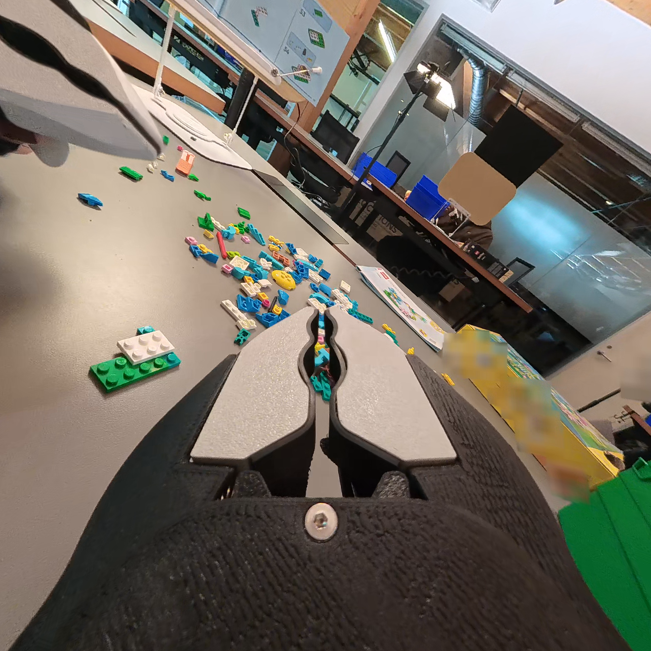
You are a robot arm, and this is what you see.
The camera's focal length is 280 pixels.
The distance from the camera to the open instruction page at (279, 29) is 47 cm.
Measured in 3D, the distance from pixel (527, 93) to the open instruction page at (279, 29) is 397 cm.
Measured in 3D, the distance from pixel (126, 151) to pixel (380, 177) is 230 cm.
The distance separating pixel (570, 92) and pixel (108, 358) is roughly 432 cm.
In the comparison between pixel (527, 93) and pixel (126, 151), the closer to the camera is pixel (126, 151).
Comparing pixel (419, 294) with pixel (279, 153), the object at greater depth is pixel (279, 153).
